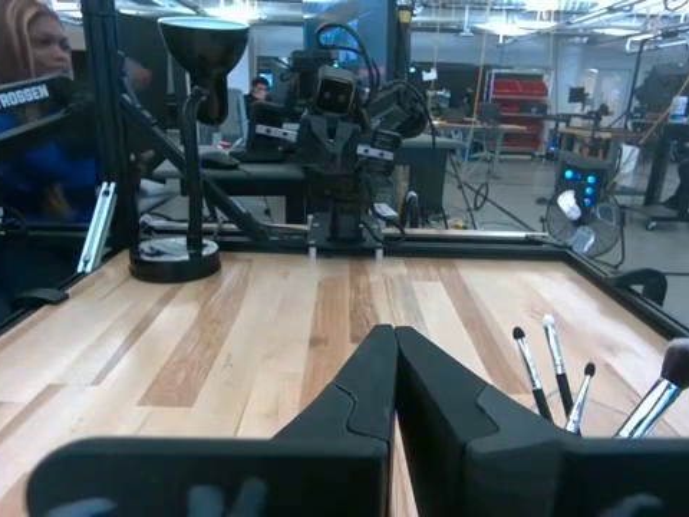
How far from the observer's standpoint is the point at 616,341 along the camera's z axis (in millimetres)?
509

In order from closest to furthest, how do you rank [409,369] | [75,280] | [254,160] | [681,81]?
[409,369]
[75,280]
[254,160]
[681,81]

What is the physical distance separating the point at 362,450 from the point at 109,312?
1.865ft

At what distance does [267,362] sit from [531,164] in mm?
3987

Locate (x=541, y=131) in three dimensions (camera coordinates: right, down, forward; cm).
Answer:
(163.5, -105.0, 382.8)

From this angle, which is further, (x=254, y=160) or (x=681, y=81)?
(x=681, y=81)

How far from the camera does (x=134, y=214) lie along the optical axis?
745 mm

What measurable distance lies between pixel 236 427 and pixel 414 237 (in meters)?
0.517

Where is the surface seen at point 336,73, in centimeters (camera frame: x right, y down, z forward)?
(-0.9, -22.5, 56.8)

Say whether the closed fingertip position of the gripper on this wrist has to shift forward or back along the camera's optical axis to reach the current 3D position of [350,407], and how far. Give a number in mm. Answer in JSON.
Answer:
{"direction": "back", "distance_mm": 43}

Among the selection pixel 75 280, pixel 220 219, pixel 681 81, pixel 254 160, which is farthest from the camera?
pixel 681 81

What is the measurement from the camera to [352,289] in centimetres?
62.0

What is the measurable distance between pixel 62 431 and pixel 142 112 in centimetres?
49.8

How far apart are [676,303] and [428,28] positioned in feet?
8.374

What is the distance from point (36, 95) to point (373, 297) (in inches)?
26.24

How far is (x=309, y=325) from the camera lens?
52.3 centimetres

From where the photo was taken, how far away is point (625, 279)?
2.020ft

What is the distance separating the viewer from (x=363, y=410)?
6.5cm

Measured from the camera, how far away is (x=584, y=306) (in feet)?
1.948

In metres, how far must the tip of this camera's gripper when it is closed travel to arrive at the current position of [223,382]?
0.339

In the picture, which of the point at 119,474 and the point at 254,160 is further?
the point at 254,160

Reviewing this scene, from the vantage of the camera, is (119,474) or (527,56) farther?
(527,56)

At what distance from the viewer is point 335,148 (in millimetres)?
569

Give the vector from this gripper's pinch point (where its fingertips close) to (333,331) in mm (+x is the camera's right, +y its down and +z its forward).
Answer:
(-23, 60, 401)

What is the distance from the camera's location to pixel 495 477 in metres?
0.050

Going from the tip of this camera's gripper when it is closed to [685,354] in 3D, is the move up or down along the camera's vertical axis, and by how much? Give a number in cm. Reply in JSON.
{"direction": "down", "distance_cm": 3.1}

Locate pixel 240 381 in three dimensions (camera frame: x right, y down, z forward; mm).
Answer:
(-93, 110, 416)
